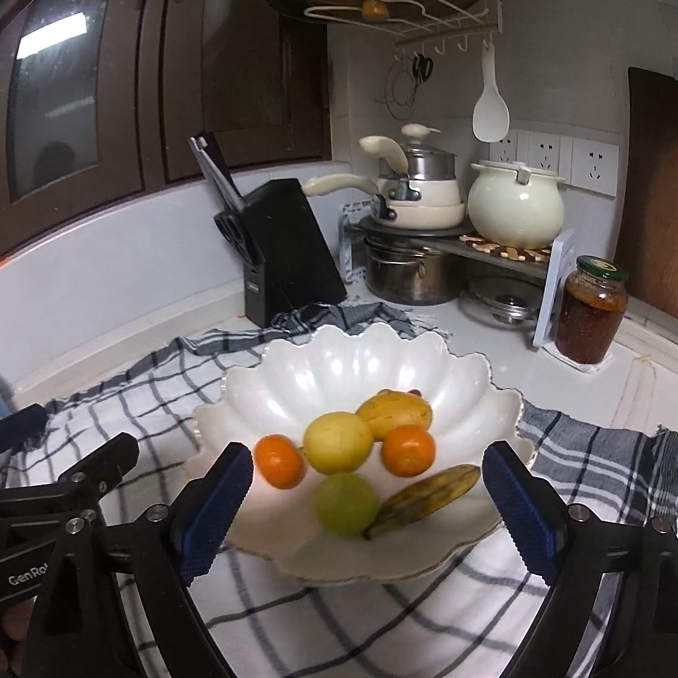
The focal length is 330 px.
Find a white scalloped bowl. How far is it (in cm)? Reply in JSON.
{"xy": [334, 370], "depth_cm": 36.6}
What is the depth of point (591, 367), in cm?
39.5
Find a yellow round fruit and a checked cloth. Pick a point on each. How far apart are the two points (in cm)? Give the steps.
Yellow round fruit: at (337, 440), depth ≈ 25.4 cm
Checked cloth: at (460, 619), depth ≈ 16.8 cm
Difference in the image plane ≈ 15.1 cm
Depth difference = 25.4 - 16.8 = 8.6 cm
Straight-line distance = √(difference in the image plane² + depth difference²) = √(15.1² + 8.6²) = 17.4 cm
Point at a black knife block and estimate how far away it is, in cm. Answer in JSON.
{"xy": [290, 271], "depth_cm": 49.0}
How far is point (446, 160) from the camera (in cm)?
47.3
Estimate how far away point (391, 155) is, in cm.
39.6
